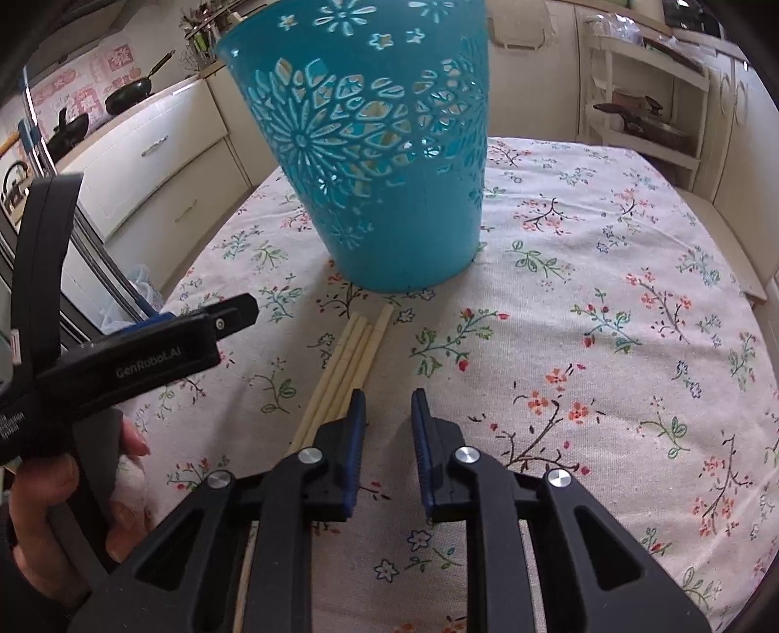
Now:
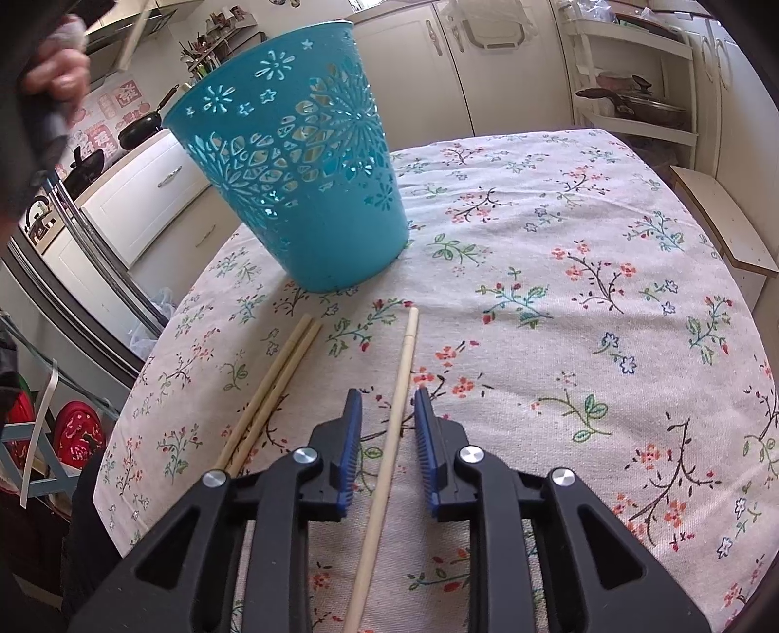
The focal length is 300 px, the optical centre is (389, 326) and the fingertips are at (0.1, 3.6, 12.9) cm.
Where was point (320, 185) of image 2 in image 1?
[438, 165]
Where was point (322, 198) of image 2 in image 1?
[433, 182]
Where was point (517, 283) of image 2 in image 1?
[605, 306]
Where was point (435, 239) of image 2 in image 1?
[513, 246]
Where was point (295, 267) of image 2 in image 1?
[362, 259]
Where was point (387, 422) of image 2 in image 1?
[508, 453]
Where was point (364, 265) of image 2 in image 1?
[448, 266]
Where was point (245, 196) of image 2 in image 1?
[331, 160]
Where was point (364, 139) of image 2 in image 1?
[484, 126]
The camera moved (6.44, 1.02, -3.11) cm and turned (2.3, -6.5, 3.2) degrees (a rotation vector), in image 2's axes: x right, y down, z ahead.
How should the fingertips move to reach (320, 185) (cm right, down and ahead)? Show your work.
Match in image 1: (438, 165)
Lens distortion: too large to triangulate
Estimated depth ≈ 14.0 cm
Right of the camera ≈ -3.6 cm
Down from the camera ≈ -7.3 cm
Offset = (right, down, depth) - fingertips = (-3.6, -7.3, 14.0) - (0.1, 3.6, 12.9) = (-3.7, -10.9, 1.1) cm
If I closed now, would that point be between the fingertips? no
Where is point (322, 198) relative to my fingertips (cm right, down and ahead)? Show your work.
Match in image 1: (433, 182)
Lens distortion: small
Corrected for the turn = (433, 182) rotated by (-2.3, 6.5, -3.2) degrees = (459, 190)
Parallax in x = 459 - 322 = 137 px
Pixels from centre = 459 - 389 = 70 px
Depth = (focal length * move right - pixels from centre * move ahead) / parallax = (300 * 6.44 - 70 * (-3.11)) / 137 = (1932 - (-217.7)) / 137 = 2149.7 / 137 = 15.7 cm
Right of the camera ≈ -3.8 cm
Down from the camera ≈ -7.3 cm
Offset = (right, down, depth) - fingertips = (-3.8, -7.3, 15.7) - (0.1, 3.6, 12.9) = (-3.9, -10.9, 2.8) cm
If I closed now, would that point be between the fingertips? no
